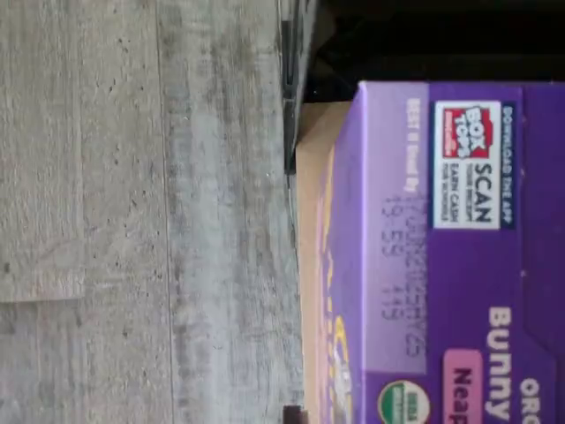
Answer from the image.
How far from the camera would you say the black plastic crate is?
9.7 in
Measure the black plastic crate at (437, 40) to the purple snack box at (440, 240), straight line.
6.8 in
